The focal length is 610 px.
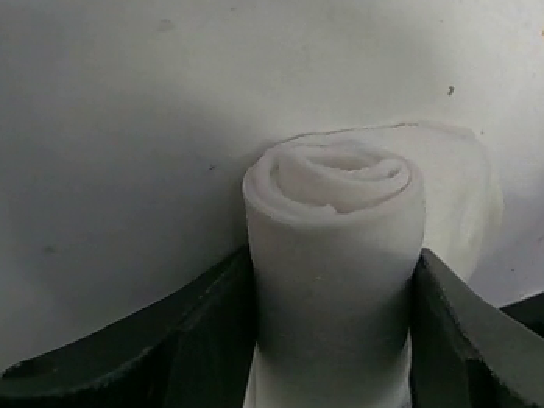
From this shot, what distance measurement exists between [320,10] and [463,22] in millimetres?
50

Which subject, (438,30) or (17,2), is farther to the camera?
(438,30)

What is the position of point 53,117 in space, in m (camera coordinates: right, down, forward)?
(-0.038, -0.015, 0.113)

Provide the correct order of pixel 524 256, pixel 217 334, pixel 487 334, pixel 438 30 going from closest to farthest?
pixel 487 334
pixel 217 334
pixel 438 30
pixel 524 256

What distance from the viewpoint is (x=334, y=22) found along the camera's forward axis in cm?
13.6

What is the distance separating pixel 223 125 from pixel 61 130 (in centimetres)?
3.3

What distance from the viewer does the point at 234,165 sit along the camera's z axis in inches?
5.47

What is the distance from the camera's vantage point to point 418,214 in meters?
0.127

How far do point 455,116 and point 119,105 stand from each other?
0.329 ft

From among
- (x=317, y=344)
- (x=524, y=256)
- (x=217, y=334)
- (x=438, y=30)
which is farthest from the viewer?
(x=524, y=256)

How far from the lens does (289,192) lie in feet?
0.429

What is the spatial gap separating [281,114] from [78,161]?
0.045 meters

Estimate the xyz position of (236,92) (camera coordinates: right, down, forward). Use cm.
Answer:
(-0.7, -2.4, 13.1)

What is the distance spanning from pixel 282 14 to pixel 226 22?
13 mm

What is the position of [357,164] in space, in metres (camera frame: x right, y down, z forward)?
(0.020, -0.009, 0.139)

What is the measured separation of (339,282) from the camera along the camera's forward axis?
0.123 meters

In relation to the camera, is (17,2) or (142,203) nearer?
(17,2)

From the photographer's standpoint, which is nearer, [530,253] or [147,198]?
[147,198]

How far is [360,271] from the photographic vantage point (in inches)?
4.79

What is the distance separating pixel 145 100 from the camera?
121mm

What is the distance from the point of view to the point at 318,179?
0.127 m

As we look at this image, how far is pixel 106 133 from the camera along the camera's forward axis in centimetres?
11.9
